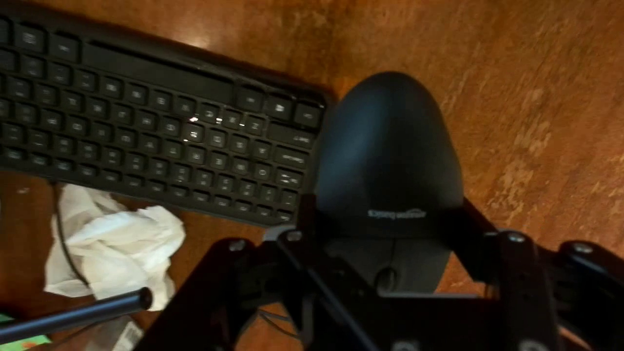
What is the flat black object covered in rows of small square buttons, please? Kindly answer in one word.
Keyboard

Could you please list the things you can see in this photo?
There is a black keyboard, a black computer mouse, a crumpled white tissue or cloth, a dark rod-like object, a bit of something green, some dark cable and parts of a black gripper, all on or above a brown wooden surface.

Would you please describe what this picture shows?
A black gripper is reaching over a brown wooden surface towards a black computer mouse, with a black keyboard and a crumpled white tissue or cloth nearby.

Say which is more distant from the camera: point 525,306 or the black mouse near 390,146. Answer in a sentence.
The black mouse near 390,146 is the more distant one.

So which is further, point 110,162 or point 325,306? Answer in a sentence.
My answer is point 110,162.

